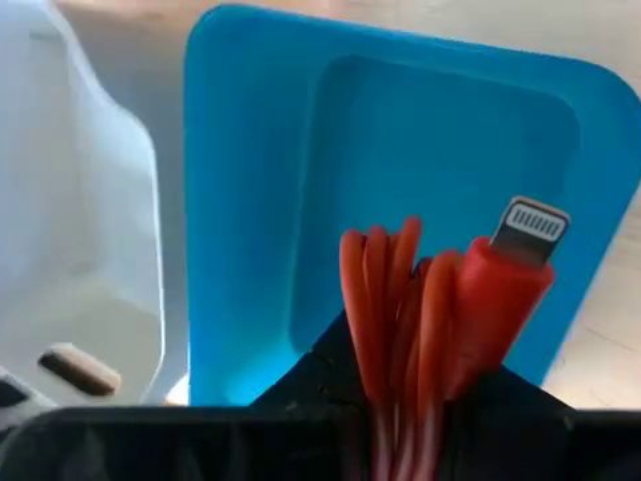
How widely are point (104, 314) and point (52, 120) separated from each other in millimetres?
128

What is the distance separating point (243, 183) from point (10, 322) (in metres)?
0.202

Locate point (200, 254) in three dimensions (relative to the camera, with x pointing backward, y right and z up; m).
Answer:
(-0.173, -0.046, -0.006)

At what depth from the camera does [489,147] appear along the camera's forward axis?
167 millimetres

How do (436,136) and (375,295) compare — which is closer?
(375,295)

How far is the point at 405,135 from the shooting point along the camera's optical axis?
0.184m

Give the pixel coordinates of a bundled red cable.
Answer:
[437,314]

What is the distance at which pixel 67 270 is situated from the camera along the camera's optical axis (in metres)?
0.304

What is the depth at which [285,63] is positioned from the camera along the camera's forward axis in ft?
0.572

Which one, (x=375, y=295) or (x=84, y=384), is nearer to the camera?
(x=375, y=295)

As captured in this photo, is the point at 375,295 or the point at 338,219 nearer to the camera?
the point at 375,295

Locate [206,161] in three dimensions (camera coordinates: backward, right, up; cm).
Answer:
(-16.1, -4.1, 2.9)

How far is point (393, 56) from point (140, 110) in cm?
9.9

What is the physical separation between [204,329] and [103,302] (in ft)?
0.533

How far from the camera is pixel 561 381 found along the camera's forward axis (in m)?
0.185

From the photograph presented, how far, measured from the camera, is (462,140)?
172 mm

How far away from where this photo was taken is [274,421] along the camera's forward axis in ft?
0.114

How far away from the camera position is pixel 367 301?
3.07 inches
